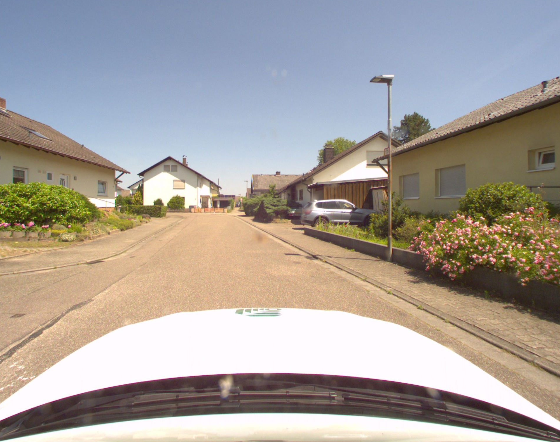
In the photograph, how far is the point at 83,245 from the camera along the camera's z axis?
31.8 feet

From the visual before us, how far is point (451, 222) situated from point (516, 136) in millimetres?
5170

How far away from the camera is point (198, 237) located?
12814 mm

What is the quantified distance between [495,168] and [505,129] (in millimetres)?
1200

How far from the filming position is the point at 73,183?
16.9 metres

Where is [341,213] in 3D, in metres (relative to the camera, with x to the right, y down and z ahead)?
(3.26, -0.44, 16.05)

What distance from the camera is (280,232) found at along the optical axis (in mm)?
15076

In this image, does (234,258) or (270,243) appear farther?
(270,243)

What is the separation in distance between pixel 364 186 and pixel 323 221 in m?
7.32

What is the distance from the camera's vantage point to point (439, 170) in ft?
41.3

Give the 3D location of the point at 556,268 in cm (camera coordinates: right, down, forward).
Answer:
(375, 62, 432)

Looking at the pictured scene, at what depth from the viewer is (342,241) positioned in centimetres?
1048

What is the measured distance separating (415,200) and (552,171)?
598 centimetres

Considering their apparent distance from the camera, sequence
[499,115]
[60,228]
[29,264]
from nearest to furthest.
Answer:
[29,264], [499,115], [60,228]

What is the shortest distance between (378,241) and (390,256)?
161 cm

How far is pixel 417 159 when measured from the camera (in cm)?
1374

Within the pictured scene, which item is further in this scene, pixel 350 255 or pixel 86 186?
pixel 86 186

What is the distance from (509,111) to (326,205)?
898 centimetres

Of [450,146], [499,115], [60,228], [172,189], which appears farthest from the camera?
[172,189]

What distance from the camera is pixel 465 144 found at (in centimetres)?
1091

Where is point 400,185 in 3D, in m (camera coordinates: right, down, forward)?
(6.16, -1.89, 15.37)

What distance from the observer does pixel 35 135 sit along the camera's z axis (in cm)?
1527

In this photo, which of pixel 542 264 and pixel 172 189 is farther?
pixel 172 189
